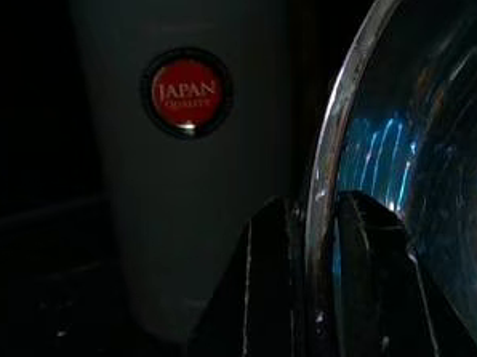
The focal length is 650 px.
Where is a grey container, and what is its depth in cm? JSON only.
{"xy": [176, 4], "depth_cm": 33.0}
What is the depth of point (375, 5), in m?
0.107
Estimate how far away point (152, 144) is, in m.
0.356
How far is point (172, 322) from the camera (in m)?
0.398
